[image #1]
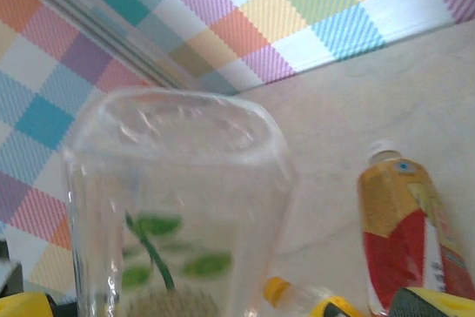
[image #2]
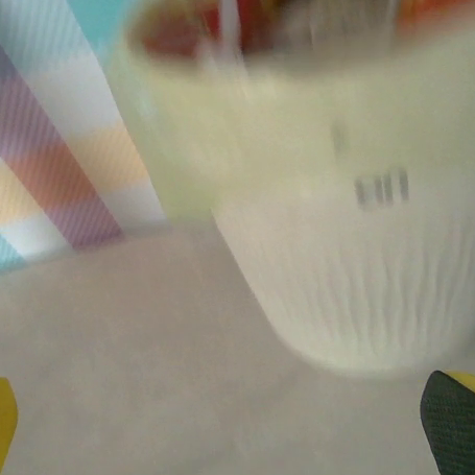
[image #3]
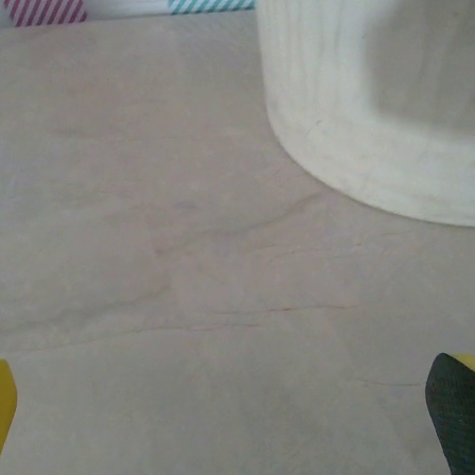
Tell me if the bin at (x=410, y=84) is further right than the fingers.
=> yes
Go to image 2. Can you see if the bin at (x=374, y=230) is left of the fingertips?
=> no
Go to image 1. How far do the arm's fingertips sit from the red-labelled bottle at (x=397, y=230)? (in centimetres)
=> 23.4cm
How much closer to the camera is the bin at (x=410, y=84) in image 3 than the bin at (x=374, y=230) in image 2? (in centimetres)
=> 5.4cm
